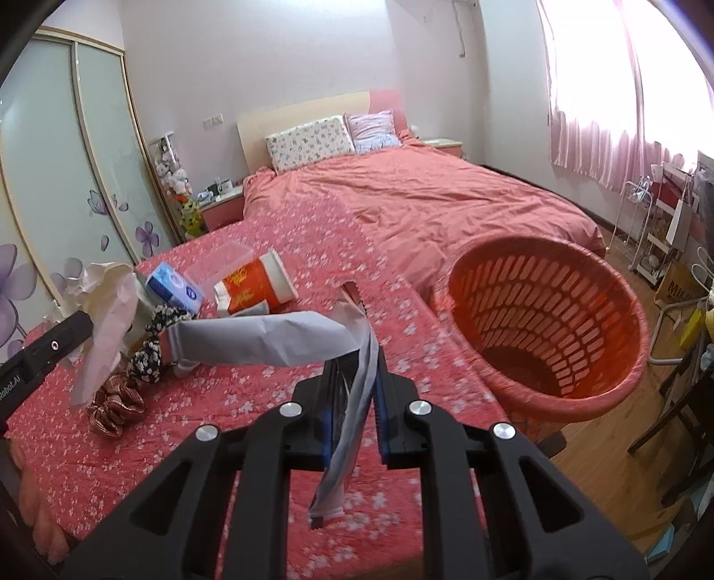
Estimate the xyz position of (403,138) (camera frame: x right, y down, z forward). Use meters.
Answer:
(0.427, -1.373, 2.159)

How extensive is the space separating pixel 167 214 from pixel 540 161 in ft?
11.590

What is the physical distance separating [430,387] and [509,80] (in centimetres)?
308.1

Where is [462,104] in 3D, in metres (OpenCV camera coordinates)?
(1.144, -2.025, 2.287)

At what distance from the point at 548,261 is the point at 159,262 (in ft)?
2.336

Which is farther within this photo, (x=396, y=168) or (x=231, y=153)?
(x=231, y=153)

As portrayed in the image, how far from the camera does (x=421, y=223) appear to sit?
2.992 ft

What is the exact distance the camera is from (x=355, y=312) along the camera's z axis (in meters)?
0.122

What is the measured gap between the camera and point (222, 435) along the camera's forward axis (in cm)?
6.4

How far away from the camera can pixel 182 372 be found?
0.216 m

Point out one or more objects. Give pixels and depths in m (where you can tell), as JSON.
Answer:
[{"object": "flat silver wrapper", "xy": [267, 339], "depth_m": 0.090}, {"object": "brown scrunchie", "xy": [118, 408]}, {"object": "dark patterned scrunchie", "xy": [154, 341], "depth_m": 0.209}, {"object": "clear plastic tray", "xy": [223, 256]}, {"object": "orange basket", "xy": [620, 294]}, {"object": "blue tissue pack", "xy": [172, 285], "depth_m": 0.265}]

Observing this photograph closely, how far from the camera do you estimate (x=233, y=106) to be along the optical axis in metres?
1.765

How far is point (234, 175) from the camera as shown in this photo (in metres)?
2.117

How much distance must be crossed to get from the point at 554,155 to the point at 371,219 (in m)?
2.098

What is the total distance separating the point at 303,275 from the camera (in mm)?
327

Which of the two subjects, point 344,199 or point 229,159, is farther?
point 229,159

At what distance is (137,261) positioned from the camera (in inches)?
56.58

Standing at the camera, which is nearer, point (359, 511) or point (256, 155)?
point (359, 511)
